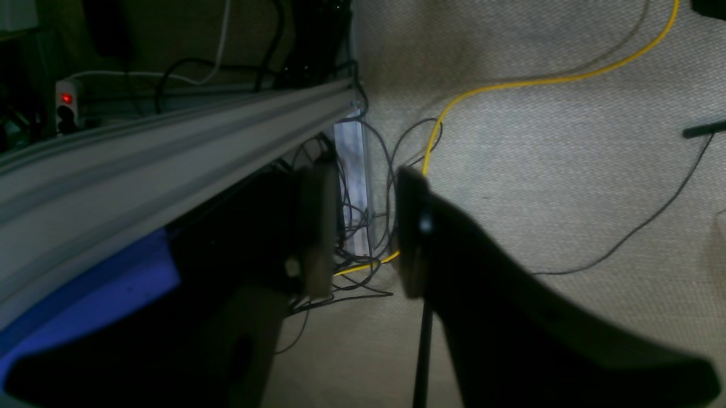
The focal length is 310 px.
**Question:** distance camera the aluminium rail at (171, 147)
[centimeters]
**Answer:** The aluminium rail at (171, 147) sits about 20.6 cm away.

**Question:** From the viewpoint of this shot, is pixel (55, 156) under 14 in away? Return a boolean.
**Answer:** True

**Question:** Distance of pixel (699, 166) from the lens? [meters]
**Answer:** Roughly 0.548 m.

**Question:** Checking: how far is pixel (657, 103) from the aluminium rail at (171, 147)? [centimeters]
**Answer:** About 72.0 cm, straight-line.

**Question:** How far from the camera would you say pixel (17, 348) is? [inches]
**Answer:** Pixel (17, 348) sits about 5.0 in away.

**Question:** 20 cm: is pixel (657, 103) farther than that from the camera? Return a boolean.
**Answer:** True

